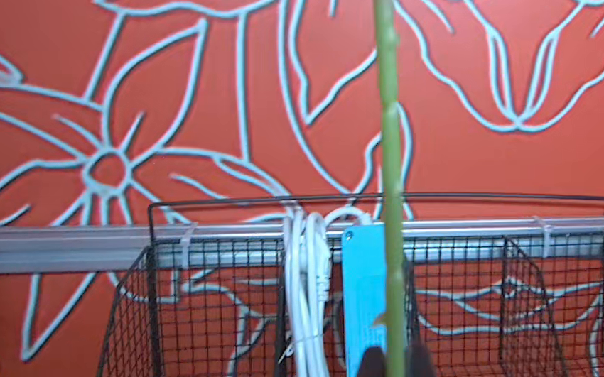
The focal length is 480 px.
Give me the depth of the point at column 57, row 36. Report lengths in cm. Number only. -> 47.1
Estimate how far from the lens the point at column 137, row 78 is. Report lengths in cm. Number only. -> 47.7
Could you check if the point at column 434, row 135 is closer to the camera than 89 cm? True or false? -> true
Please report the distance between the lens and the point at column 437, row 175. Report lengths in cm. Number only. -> 48.3
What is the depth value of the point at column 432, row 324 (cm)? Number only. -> 52.7
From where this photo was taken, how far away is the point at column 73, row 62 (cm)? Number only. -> 47.6
